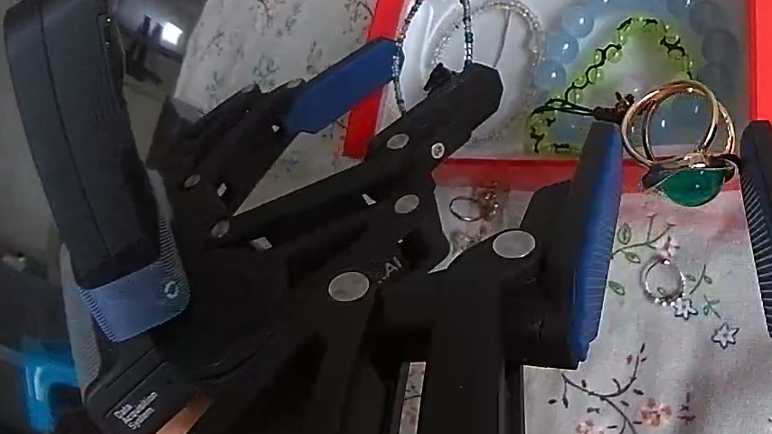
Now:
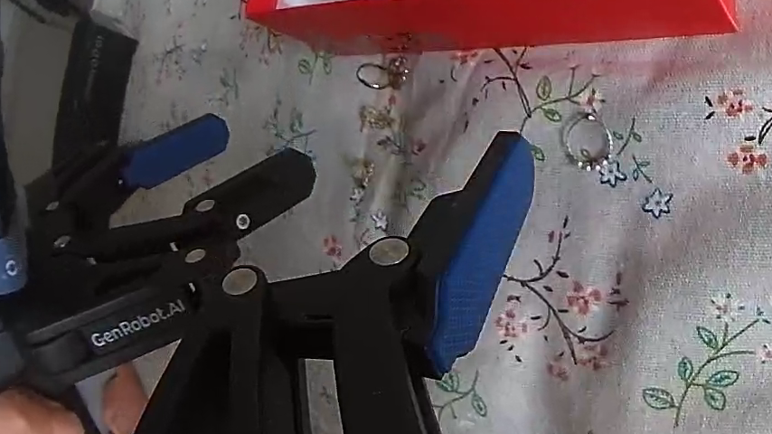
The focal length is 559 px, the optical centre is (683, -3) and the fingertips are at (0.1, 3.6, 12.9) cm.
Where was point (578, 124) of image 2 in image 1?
[655, 267]
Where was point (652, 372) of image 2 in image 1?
out of view
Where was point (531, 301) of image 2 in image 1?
[608, 413]
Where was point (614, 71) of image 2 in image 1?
[688, 222]
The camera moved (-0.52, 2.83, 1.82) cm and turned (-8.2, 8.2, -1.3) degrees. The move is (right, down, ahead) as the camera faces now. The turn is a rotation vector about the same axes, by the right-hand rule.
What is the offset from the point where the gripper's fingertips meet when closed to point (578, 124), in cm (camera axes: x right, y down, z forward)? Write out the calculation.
Match in image 1: (655, 267)
Lens distortion: too large to triangulate
Depth by eye ≈ 17.6 cm
Right of the camera = (x - centre x) × depth / focal length = (578 - 683) × 17.6 / 559 = -3.3 cm
Down from the camera = (y - centre y) × depth / focal length = (124 - (-3)) × 17.6 / 559 = 4.0 cm
From the fingertips = (right, down, depth) - fingertips = (-3.3, 4.0, 17.6) - (0.1, 3.6, 12.9) = (-3.4, 0.4, 4.7) cm
Would the fingertips close on that exact spot? no
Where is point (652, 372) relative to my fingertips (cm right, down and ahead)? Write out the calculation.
Match in image 1: out of view, so can't triangulate
Depth by eye ≈ 14.2 cm
Right of the camera ≈ -1.0 cm
Down from the camera ≈ 11.4 cm
From the fingertips = (right, down, depth) - fingertips = (-1.0, 11.4, 14.2) - (0.1, 3.6, 12.9) = (-1.1, 7.8, 1.3) cm
Would the fingertips close on that exact spot? no
